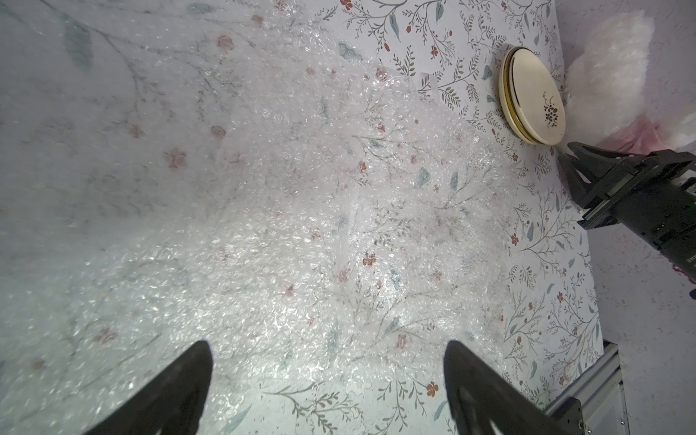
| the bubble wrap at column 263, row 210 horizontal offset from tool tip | 6 centimeters left |
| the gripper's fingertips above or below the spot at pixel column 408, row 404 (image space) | above |
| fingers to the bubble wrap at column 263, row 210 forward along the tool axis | 13 centimeters |
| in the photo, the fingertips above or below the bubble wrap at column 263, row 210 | below |
